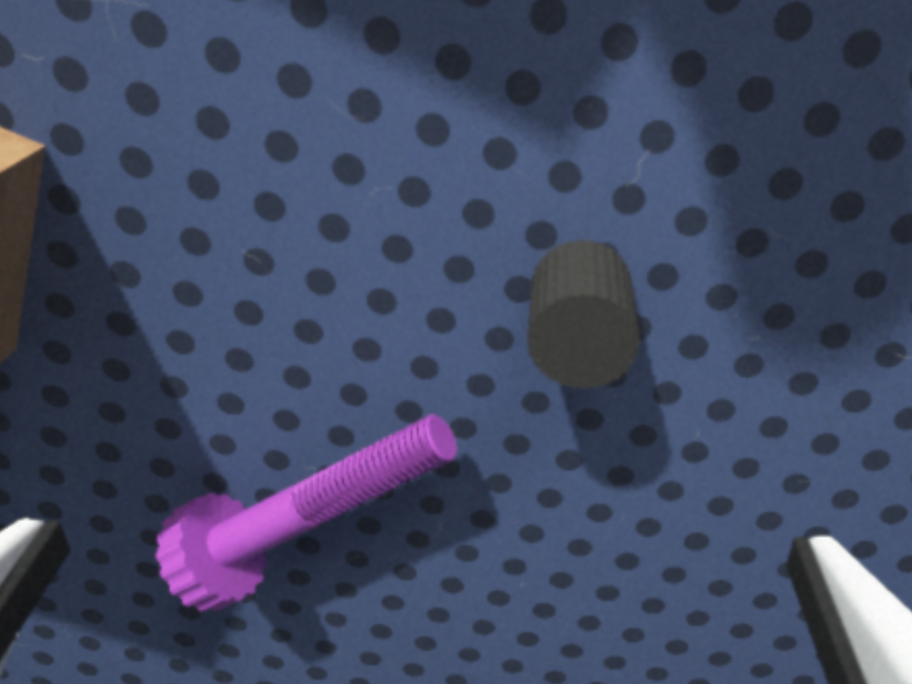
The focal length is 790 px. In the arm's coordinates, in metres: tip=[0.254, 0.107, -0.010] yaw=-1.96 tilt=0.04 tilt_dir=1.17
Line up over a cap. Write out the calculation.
Cap: pixel (583, 316)
Going straight down, the gripper lands at: (476, 297)
Gap right in the picture: about 0.019 m
Gap up in the picture: about 0.009 m (as if seen from straight overhead; perspective puts the point's pixel below the landing spot)
Picture right, in the arm's axes = (cos(yaw), sin(yaw)) = (cos(-1.96), sin(-1.96)) = (-0.379, -0.925)
Picture up, in the arm's axes = (-sin(yaw), cos(yaw)) = (0.925, -0.379)
Move = gap right * picture right + gap up * picture up = 0.019 * (-0.379, -0.925) + 0.009 * (0.925, -0.379) = (0.001, -0.021) m
Target = tip + move = (0.254, 0.107) + (0.001, -0.021) = (0.255, 0.086) m
Distance to move = sqrt(0.001^2 + (-0.021)^2) = 0.021 m
Lined up before moving (within 0.02 m)? 0.021 >= 0.02, so no
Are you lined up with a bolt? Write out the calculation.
Bolt: pixel (224, 546)
Going straight down, the gripper lands at: (476, 297)
Gap right in the picture: about -0.052 m
Gap up in the picture: about -0.054 m
Picture right, in the arm's axes = (cos(yaw), sin(yaw)) = (cos(-1.96), sin(-1.96)) = (-0.379, -0.925)
Picture up, in the arm's axes = (-sin(yaw), cos(yaw)) = (0.925, -0.379)
Move = gap right * picture right + gap up * picture up = -0.052 * (-0.379, -0.925) + (-0.054) * (0.925, -0.379) = (-0.030, 0.069) m
Target = tip + move = (0.254, 0.107) + (-0.030, 0.069) = (0.224, 0.176) m
Distance to move = sqrt((-0.030)^2 + 0.069^2) = 0.075 m
Lined up (within 0.02 m)? 0.075 >= 0.02, so no
